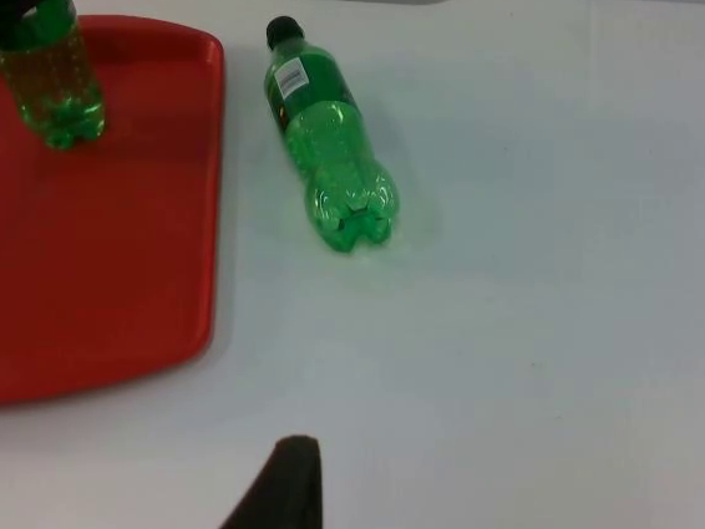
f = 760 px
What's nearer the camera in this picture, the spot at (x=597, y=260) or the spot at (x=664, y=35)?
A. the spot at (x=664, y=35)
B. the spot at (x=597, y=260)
B. the spot at (x=597, y=260)
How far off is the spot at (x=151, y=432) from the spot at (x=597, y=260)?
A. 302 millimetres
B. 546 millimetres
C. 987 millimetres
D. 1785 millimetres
A. 302 millimetres
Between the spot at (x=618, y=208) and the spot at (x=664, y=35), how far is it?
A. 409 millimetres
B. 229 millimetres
B. 229 millimetres
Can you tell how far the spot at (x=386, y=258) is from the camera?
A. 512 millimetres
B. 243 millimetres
A. 512 millimetres
